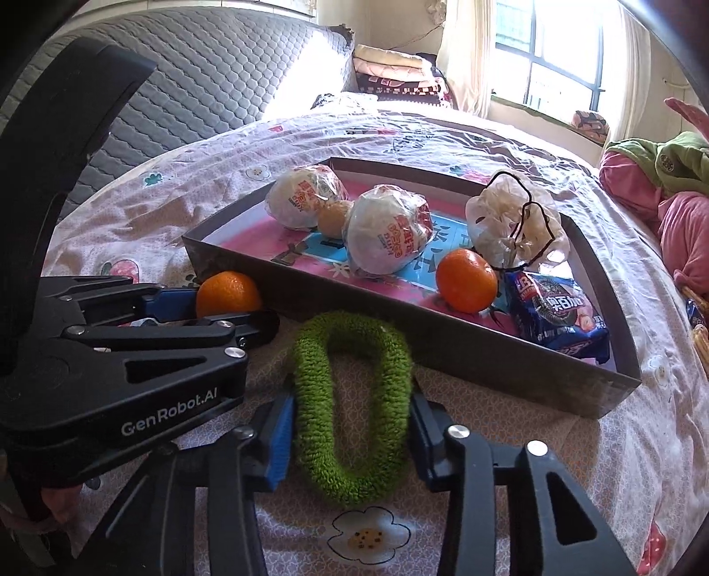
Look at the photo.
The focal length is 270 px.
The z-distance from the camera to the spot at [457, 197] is 0.269 m.
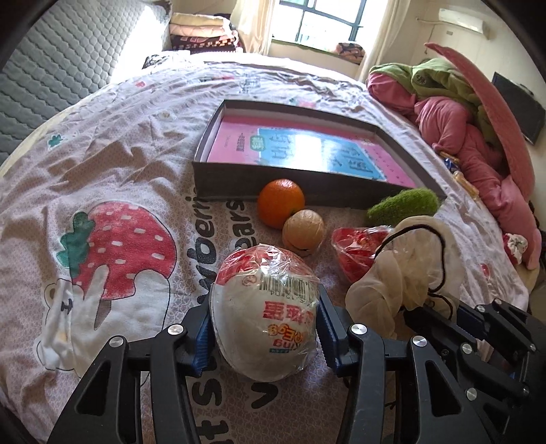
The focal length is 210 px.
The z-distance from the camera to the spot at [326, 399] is 0.092 m.
